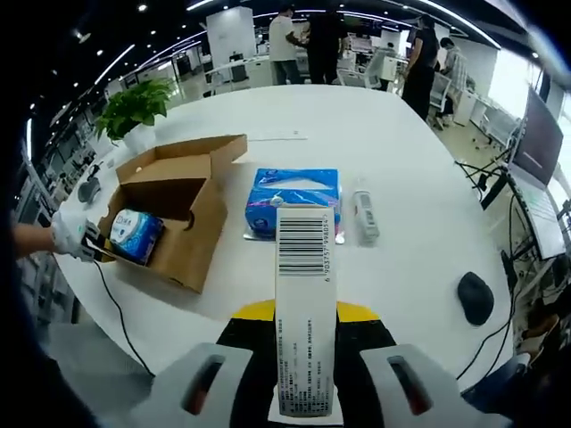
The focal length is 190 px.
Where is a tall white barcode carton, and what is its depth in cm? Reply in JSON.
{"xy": [306, 290], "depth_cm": 7.9}
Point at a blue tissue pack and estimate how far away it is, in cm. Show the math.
Pixel: (264, 200)
Edge pixels: (247, 203), (339, 203)
Apparent span = 339 - 247 = 92 px
Physical span ≈ 12.8 cm
Depth = focal length × physical span / apparent span = 190 × 12.8 / 92 = 26.4 cm
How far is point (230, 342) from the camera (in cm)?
6.3
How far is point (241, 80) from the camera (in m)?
3.440
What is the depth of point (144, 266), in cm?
25.5
